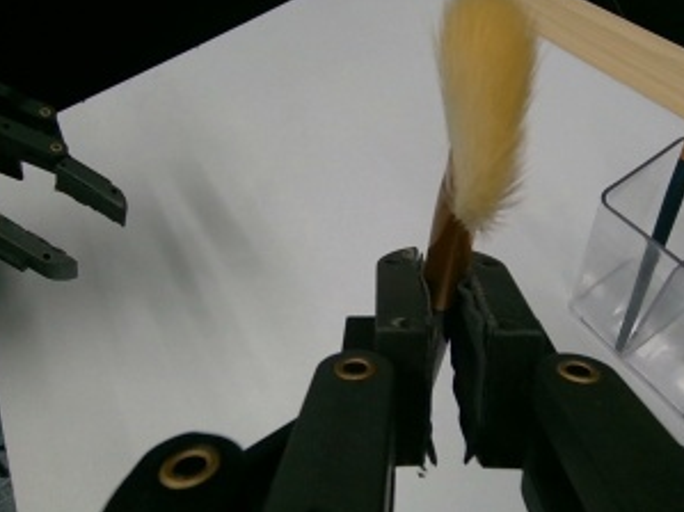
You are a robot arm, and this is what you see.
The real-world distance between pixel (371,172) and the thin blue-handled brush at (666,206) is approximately 21 cm.
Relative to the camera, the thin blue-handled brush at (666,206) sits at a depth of 22 cm.
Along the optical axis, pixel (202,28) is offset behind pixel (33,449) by 33 cm.
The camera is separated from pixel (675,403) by 24 cm.
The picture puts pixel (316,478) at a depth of 5 cm.
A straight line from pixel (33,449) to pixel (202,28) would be 52 cm long.
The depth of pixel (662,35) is 121 cm.
